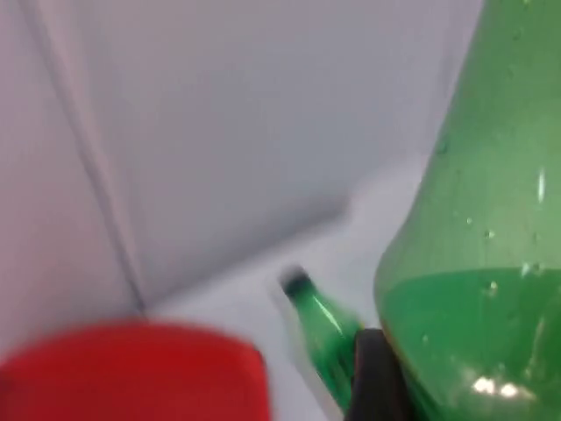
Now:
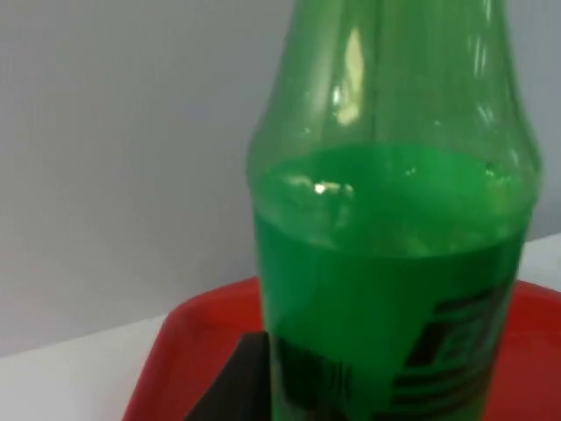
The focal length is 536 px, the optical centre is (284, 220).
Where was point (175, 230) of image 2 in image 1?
out of view
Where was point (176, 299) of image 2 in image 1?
out of view
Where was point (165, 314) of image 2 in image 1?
out of view
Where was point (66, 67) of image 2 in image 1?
out of view
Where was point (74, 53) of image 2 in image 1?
out of view
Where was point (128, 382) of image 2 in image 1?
out of view
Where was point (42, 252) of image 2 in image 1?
out of view
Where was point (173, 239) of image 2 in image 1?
out of view
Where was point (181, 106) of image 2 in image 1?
out of view
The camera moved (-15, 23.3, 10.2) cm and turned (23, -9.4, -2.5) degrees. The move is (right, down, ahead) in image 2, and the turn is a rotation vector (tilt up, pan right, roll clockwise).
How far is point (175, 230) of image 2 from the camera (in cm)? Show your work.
Same point in image 1: out of view, so can't triangulate
Estimated depth ≈ 31.5 cm
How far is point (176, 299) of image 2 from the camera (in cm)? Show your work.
Same point in image 1: out of view, so can't triangulate
Estimated depth ≈ 33.8 cm
